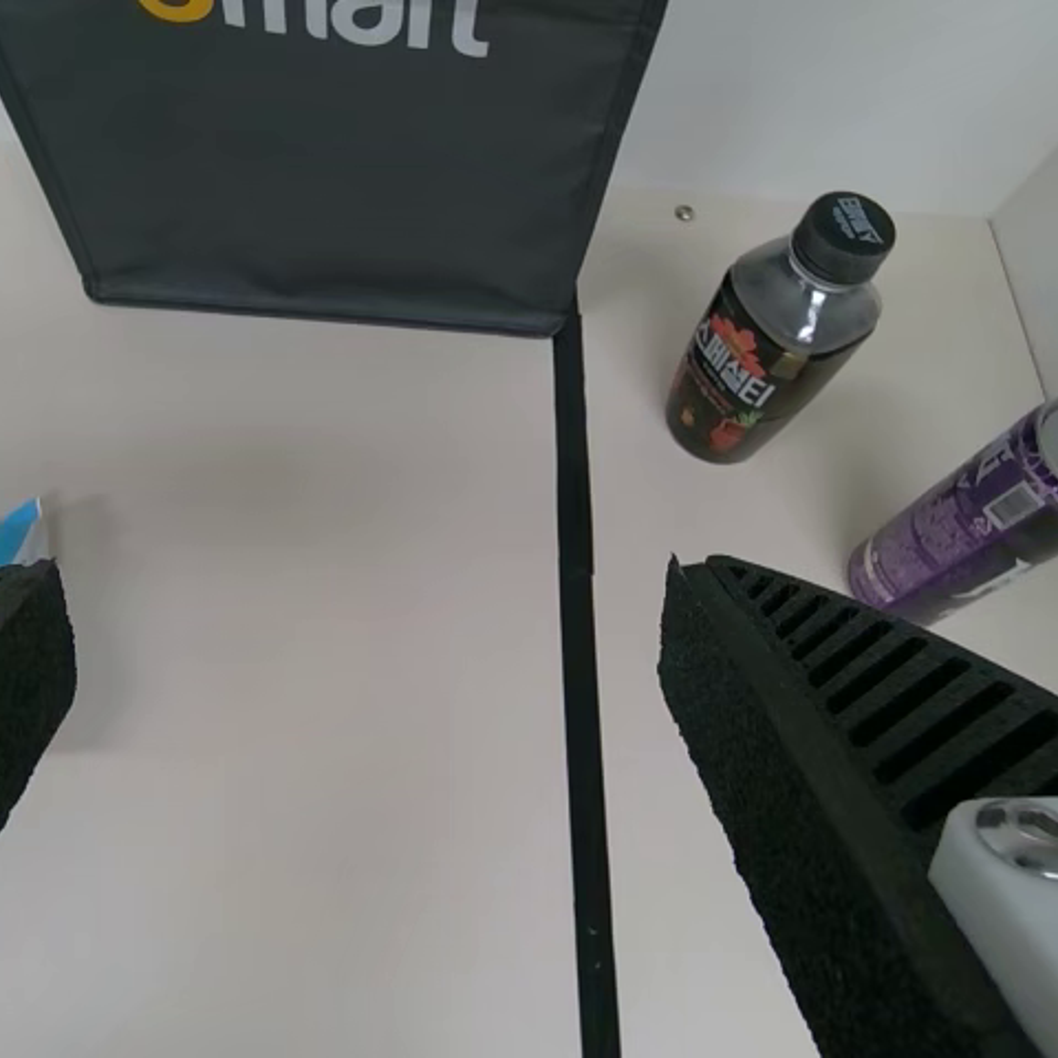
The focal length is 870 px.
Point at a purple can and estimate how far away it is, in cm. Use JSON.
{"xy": [1048, 486], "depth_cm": 35.0}
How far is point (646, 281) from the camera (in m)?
0.57
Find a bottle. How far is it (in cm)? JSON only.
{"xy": [792, 309], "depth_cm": 40.3}
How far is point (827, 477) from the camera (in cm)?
51.6
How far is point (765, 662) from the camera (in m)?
0.09
